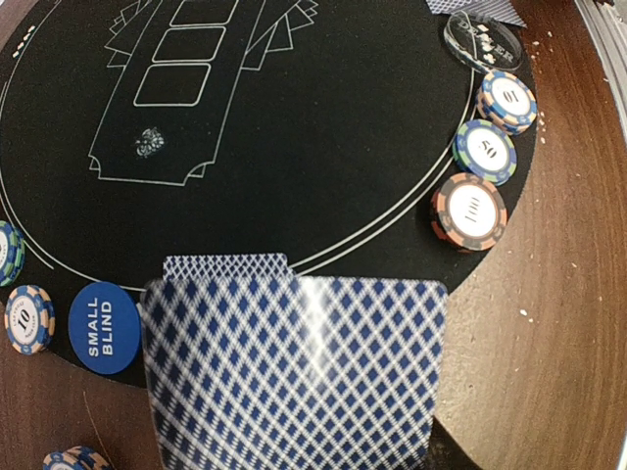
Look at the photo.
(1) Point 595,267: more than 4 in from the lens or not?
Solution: yes
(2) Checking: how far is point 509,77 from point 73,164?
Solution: approximately 11.0 in
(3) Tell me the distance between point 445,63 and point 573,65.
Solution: approximately 5.7 in
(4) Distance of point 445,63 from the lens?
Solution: approximately 7.2 in
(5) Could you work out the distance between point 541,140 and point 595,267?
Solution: approximately 3.6 in
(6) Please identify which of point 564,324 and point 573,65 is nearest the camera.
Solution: point 564,324
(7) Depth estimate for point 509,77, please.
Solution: approximately 6.6 in
